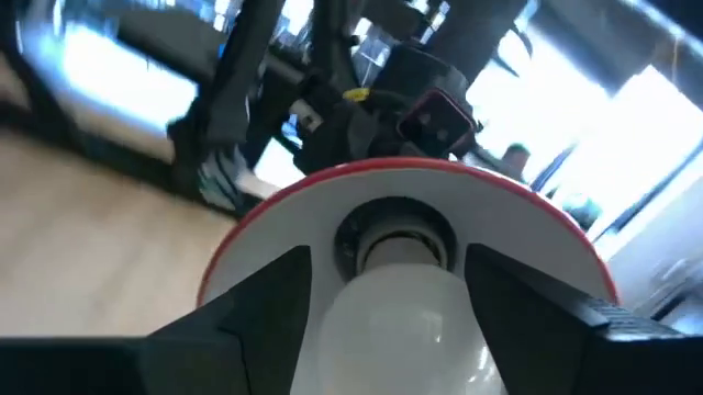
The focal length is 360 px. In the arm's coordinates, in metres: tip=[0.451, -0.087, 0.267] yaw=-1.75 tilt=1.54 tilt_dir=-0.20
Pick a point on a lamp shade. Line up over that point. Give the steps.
Lamp shade: at (401, 188)
Spot straight below the gripper: (355, 302)
Gap right in the picture ≈ -0.003 m
Gap up in the picture ≈ 0.023 m
Picture right, in the arm's axes = (cos(yaw), sin(yaw)) = (cos(-1.75), sin(-1.75)) = (-0.178, -0.984)
Picture up, in the arm's axes = (-sin(yaw), cos(yaw)) = (0.984, -0.178)
Move = gap right × picture right + gap up × picture up = -0.003 × (-0.178, -0.984) + 0.023 × (0.984, -0.178) = (0.023, -0.001) m
New position = tip + move = (0.451, -0.087) + (0.023, -0.001) = (0.474, -0.088) m
Length of the move = √(0.023² + (-0.001)²) = 0.023 m
Lined up to begin with (within 0.02 m)? 0.023 ≥ 0.02, so no
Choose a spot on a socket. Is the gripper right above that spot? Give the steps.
Socket: at (392, 237)
Spot straight below the gripper: (355, 302)
Gap right in the picture ≈ 0.004 m
Gap up in the picture ≈ 0.021 m
Picture right, in the arm's axes = (cos(yaw), sin(yaw)) = (cos(-1.75), sin(-1.75)) = (-0.178, -0.984)
Picture up, in the arm's axes = (-sin(yaw), cos(yaw)) = (0.984, -0.178)
Move = gap right × picture right + gap up × picture up = 0.004 × (-0.178, -0.984) + 0.021 × (0.984, -0.178) = (0.020, -0.008) m
New position = tip + move = (0.451, -0.087) + (0.020, -0.008) = (0.471, -0.095) m
Length of the move = √(0.020² + (-0.008)²) = 0.022 m
Lined up (within 0.02 m)? 0.022 ≥ 0.02, so no
